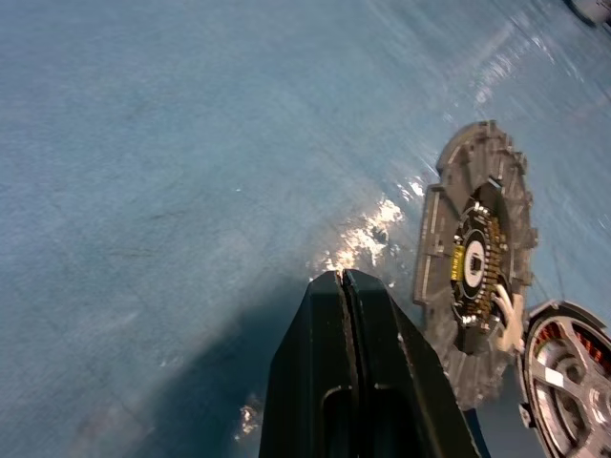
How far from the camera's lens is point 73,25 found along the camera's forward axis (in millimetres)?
142

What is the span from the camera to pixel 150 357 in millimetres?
105

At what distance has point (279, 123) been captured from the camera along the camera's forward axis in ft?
0.566

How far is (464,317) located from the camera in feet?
0.417

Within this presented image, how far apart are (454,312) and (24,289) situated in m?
0.124

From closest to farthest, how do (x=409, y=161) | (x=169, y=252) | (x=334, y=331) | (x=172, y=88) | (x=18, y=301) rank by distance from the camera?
(x=334, y=331) → (x=18, y=301) → (x=169, y=252) → (x=172, y=88) → (x=409, y=161)

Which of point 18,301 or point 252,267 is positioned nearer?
point 18,301

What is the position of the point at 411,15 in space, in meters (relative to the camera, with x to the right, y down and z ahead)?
(0.083, -0.169, 0.291)

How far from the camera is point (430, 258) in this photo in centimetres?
11.3

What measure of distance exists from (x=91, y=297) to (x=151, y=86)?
86 millimetres

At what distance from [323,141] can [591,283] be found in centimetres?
21.2

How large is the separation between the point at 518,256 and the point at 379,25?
0.191m

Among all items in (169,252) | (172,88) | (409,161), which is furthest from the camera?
(409,161)

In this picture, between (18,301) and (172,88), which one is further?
(172,88)

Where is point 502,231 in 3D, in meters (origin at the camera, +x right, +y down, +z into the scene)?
(0.078, 0.000, 0.148)

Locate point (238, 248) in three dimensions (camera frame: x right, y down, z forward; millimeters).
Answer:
(-24, 6, 133)

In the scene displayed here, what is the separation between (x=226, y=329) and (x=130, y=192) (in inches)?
2.16

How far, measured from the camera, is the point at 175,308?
0.373 feet

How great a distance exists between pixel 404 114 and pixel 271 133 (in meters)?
0.100

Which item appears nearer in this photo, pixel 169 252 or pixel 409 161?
pixel 169 252

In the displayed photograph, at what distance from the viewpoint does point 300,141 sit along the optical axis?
174mm

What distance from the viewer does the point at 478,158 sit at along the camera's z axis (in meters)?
0.130

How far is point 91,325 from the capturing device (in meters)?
0.102
